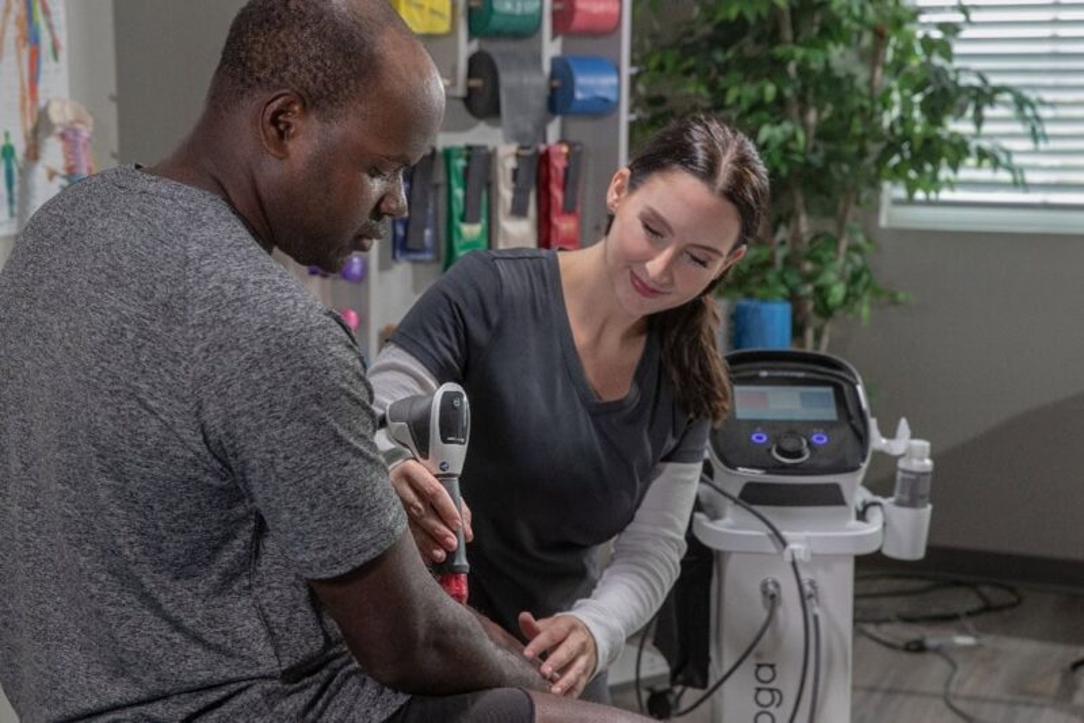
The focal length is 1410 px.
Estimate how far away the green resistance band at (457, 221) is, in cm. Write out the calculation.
Edges: (449, 147), (450, 266)
Actual size ≈ 24.7 cm
Apparent size = sqrt((450 - 449)^2 + (266 - 147)^2) = 119 px
Distance from the camera = focal length * actual size / apparent size = 1410 * 24.7 / 119 = 292.7 cm
